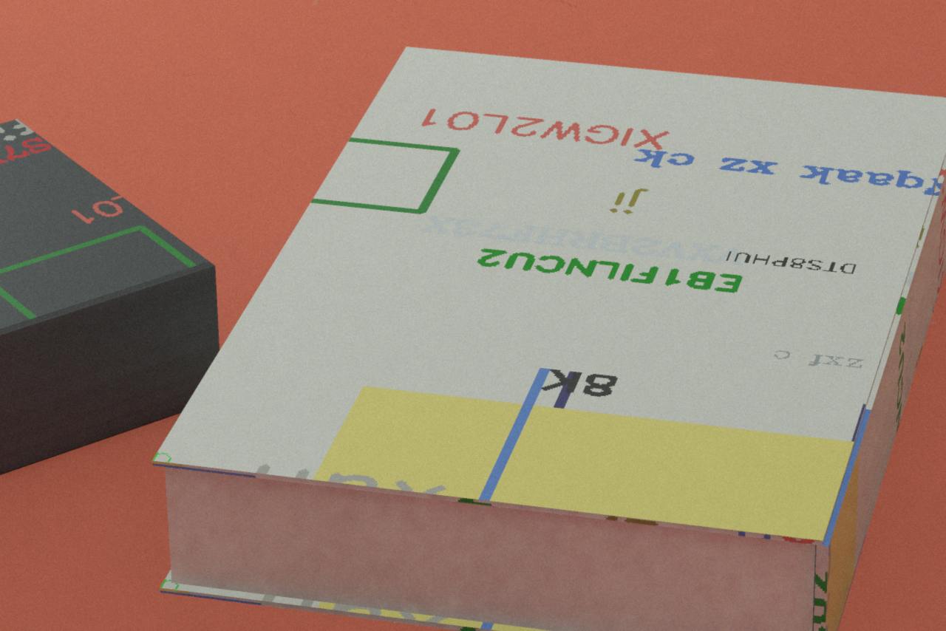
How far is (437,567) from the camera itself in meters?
0.675

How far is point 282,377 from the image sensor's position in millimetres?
701

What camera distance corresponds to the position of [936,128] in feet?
2.576

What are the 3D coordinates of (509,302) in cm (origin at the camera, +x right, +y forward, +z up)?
(0.7, 72.4, 0.2)

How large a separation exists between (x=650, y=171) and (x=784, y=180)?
0.086ft

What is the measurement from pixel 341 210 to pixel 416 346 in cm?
5.6

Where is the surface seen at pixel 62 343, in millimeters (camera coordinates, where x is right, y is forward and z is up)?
(-75, 719, -5)

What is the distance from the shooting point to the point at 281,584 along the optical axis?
0.685 meters

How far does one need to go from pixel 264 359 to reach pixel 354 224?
0.054 metres

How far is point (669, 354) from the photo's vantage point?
707 mm

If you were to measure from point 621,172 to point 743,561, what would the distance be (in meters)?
0.131

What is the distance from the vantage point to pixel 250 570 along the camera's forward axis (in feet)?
2.248

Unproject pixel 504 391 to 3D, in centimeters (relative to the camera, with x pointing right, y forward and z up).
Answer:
(0.6, 69.6, -1.4)

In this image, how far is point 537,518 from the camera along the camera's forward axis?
665 millimetres

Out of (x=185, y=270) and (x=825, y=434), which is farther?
(x=185, y=270)

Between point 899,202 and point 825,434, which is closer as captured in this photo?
point 825,434

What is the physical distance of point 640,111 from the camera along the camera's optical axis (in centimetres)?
79.3

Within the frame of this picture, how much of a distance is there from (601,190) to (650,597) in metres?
0.120

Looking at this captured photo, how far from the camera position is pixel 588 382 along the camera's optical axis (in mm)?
698

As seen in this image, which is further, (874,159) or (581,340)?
(874,159)

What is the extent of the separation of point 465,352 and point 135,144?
0.522 ft
